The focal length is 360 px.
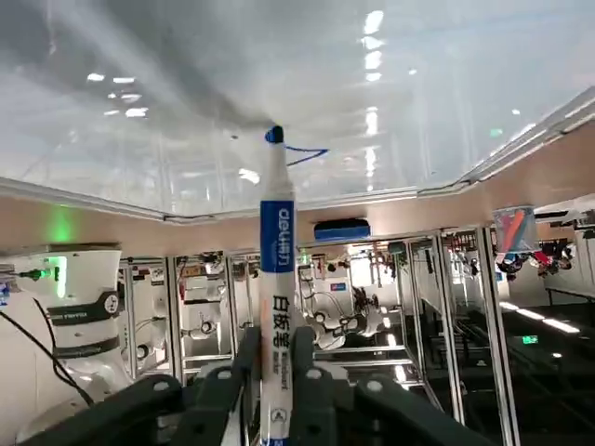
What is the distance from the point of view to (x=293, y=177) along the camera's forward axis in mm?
251

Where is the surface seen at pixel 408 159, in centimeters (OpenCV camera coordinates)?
(6.9, -4.3, 22.6)

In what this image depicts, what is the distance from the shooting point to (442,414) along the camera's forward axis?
8.9 cm

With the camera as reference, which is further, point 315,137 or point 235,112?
point 315,137

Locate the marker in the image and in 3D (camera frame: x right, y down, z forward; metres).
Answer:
(277, 279), at (-0.008, 0.020, 0.139)

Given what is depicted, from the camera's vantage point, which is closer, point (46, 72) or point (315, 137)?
point (46, 72)

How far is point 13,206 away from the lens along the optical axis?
28.2cm

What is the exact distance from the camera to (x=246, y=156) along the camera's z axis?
191mm

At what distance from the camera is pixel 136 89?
0.348 feet

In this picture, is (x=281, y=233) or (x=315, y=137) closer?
(x=281, y=233)

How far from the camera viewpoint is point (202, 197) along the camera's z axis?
0.938 ft

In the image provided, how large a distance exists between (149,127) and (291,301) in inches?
3.41

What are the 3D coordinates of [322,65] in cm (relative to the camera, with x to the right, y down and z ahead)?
(0.7, -4.7, 10.3)

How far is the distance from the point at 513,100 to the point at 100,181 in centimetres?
21.4

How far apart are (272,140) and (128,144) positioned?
0.063 m

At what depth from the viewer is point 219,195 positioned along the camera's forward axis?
28.4 centimetres

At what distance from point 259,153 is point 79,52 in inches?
4.23

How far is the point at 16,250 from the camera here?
65.2 cm
